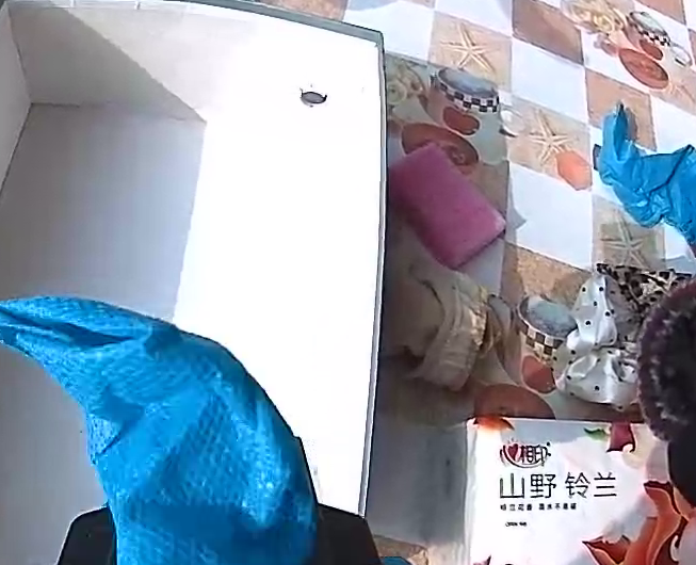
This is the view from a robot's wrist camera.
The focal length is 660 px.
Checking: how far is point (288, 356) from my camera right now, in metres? It's 0.336 m away.
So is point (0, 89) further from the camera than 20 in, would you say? no
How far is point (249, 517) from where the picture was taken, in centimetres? About 7.9 cm.
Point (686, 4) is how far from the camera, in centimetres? Maybe 57.0 cm.
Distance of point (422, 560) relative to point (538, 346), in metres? Roughly 0.142 m.
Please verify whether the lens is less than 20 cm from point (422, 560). no
